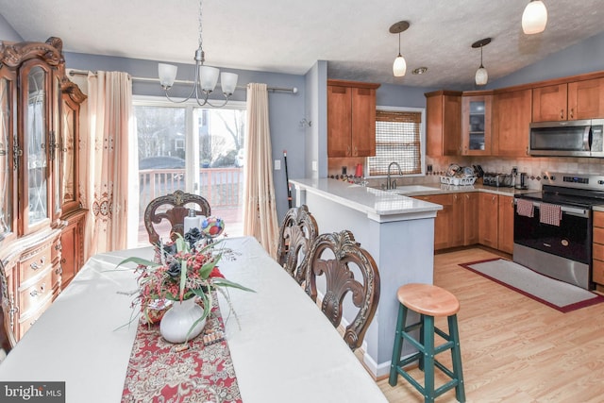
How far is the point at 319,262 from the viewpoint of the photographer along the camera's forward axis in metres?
1.40

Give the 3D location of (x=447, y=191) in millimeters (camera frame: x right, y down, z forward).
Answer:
(1931, -137, 4430)

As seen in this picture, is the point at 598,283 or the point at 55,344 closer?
the point at 55,344

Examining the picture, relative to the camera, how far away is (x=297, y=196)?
359 cm

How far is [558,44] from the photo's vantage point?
3.91m

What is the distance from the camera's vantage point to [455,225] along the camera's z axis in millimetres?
4555

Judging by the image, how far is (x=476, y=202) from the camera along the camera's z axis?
4.66 m

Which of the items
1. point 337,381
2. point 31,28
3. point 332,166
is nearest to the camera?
point 337,381

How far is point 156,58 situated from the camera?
354 centimetres

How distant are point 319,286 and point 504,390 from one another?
1.57 meters

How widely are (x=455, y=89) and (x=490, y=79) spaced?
47cm

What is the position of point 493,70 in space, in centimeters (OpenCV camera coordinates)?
(261, -179, 457)

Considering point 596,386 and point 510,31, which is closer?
point 596,386

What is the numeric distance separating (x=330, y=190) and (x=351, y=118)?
163 centimetres

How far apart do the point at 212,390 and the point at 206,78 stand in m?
1.65

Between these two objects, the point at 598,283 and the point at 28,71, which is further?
the point at 598,283

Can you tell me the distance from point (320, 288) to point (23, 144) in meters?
2.46

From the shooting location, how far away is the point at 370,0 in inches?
106

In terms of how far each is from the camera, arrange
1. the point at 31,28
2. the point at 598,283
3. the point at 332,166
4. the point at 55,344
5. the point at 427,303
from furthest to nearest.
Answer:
the point at 332,166 → the point at 598,283 → the point at 31,28 → the point at 427,303 → the point at 55,344

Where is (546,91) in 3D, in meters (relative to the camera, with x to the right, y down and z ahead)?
(2.91, -1.31, 3.97)

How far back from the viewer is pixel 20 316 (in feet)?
6.84

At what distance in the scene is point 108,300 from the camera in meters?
1.45

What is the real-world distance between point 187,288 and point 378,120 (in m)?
4.23
